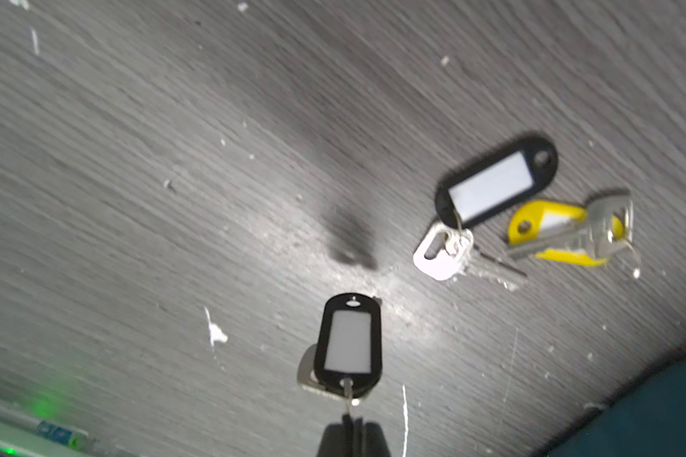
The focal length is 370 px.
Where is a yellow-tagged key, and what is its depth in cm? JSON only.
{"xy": [541, 216], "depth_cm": 14.9}
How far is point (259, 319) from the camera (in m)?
0.169
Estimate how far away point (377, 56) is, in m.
0.124
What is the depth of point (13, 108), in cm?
12.9
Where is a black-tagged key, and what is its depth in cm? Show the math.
Location: (512, 173)
Edges: (483, 156), (509, 206)
Size in pixels = √((509 − 483)² + (206 − 156)²) = 56 px
Actual size ≈ 2.1 cm
Distance from the camera = focal length × actual size ÷ size in pixels = 370 × 2.1 ÷ 56 = 13.9 cm
